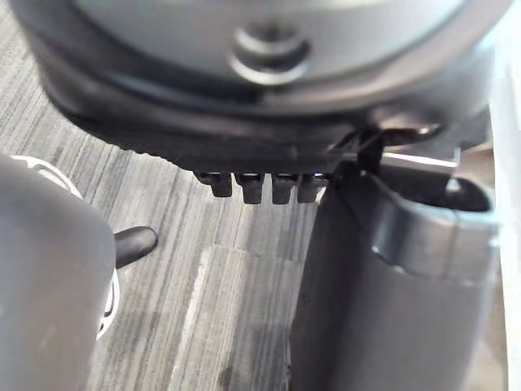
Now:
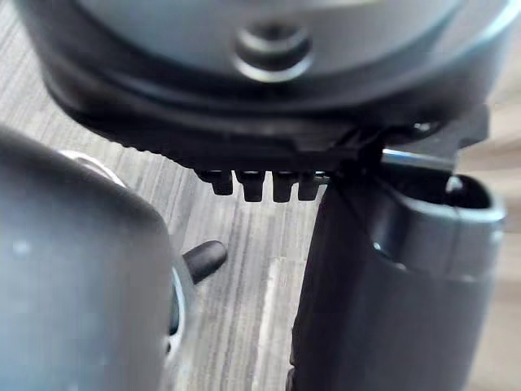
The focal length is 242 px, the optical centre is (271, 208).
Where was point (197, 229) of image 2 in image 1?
[125, 211]
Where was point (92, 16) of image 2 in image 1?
on the gripper
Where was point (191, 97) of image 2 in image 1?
on the gripper
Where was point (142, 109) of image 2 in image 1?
on the gripper
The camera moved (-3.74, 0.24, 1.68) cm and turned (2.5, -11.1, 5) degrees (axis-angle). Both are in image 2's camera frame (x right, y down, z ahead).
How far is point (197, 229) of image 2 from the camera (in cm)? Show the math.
Same point in image 1: (125, 211)
Lens distortion: small
Without the rotation = (125, 211) rotated by (-2.5, 11.1, -5) degrees = (184, 231)
Disparity in x = 184 - 197 = -13 px
Pixels from centre = 184 - 271 = -87 px
Depth = (focal length * move right - pixels from centre * move ahead) / disparity = (242 * (-3.74) - (-87) * 1.68) / (-13) = (-905.08 - (-146.16)) / (-13) = -758.92 / (-13) = 58.4 cm
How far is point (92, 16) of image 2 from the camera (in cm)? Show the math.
Same point in image 1: it moves with the camera, so can't triangulate
Depth ≈ 3.8 cm
